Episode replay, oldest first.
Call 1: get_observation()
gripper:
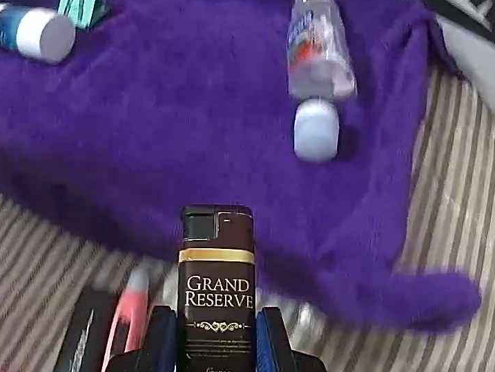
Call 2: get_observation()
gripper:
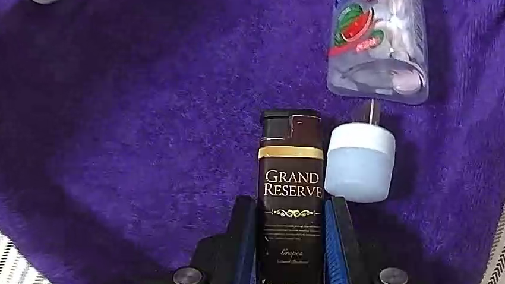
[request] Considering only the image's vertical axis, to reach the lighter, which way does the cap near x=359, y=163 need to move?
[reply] Down
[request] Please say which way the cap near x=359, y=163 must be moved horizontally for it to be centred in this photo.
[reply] Left
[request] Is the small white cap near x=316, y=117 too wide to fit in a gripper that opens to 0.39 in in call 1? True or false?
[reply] True
